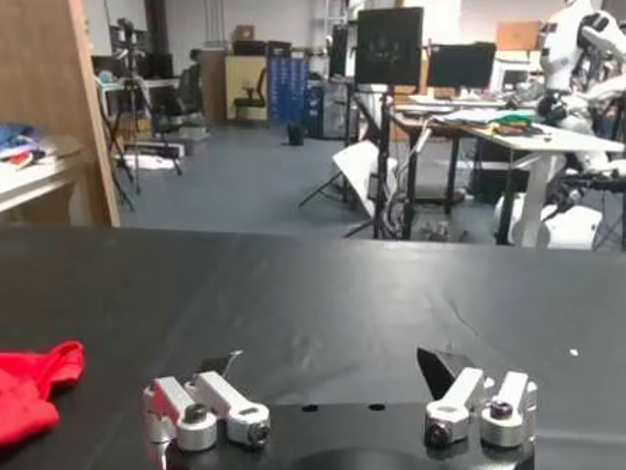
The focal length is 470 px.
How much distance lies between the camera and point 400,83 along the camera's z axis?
6.825 ft

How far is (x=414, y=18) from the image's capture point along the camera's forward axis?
200.2 centimetres

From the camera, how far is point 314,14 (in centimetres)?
696.7

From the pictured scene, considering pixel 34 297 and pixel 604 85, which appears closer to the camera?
pixel 34 297

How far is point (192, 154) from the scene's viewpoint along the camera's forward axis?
5327 millimetres

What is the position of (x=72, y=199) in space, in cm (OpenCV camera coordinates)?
(-65.0, -9.6, 124.1)

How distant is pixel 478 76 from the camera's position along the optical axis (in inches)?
146.80

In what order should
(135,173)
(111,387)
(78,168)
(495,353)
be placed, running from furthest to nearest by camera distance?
(135,173) → (78,168) → (495,353) → (111,387)

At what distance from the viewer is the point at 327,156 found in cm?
531.9

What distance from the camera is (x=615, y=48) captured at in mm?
2232

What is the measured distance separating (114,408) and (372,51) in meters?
2.092

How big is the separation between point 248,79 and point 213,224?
468.3cm

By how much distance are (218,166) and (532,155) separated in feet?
12.256

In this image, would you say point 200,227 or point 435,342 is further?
point 200,227

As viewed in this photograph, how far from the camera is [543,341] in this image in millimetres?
411

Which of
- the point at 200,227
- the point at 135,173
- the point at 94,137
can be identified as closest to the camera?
the point at 94,137

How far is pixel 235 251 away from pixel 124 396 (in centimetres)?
27.7

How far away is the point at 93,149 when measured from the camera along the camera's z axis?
1081 millimetres

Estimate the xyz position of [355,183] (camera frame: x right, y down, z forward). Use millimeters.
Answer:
(289, -352, 3222)

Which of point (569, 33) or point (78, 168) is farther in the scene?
point (569, 33)

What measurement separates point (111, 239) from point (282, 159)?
15.262ft

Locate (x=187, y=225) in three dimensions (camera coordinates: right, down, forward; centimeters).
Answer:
(-84.6, -5.9, 311.4)

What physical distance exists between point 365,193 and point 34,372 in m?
3.005
